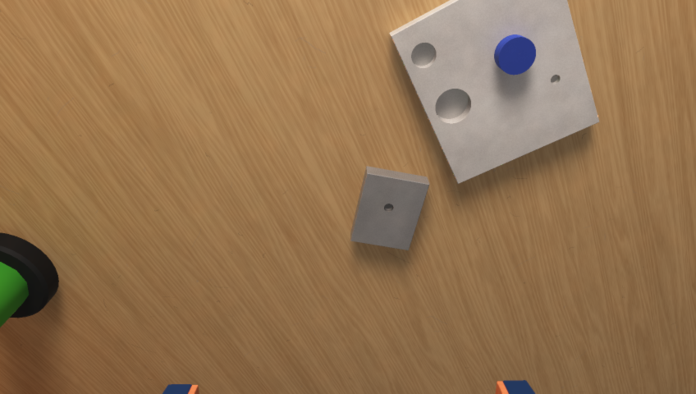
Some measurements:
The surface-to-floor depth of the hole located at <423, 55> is 0.8 centimetres.
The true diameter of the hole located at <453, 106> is 2.7 centimetres.
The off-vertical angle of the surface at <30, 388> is 90°.
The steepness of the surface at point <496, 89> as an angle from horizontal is 0°.
